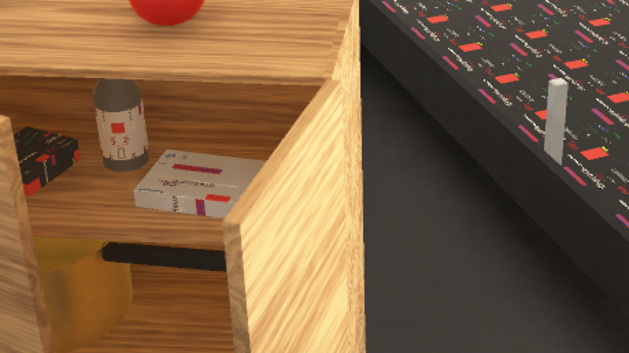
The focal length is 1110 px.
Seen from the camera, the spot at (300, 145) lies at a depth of 931 mm.
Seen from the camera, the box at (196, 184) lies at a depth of 1183 mm.
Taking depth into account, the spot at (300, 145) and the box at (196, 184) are 278 mm apart.
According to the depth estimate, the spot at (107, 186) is 1227 mm from the camera.
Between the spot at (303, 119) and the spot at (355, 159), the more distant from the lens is the spot at (355, 159).
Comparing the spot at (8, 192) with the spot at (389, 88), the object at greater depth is the spot at (389, 88).
